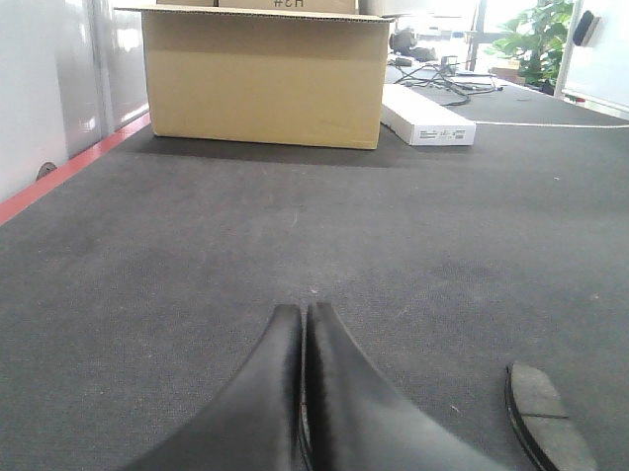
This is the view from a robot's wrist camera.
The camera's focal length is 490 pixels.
- What's the depth of point (162,173) in this frame?
- 30.5 inches
- What's the distance to point (587,430) from the camera position?
- 13.3 inches
- Can you tell how far point (86,458) is from the camera?
- 11.6 inches
- depth of point (207,353)
- 15.2 inches
- What is the depth value of point (196,52)?
- 35.4 inches
- What's the 3D distance point (196,52) to point (86,458)?
- 30.4 inches
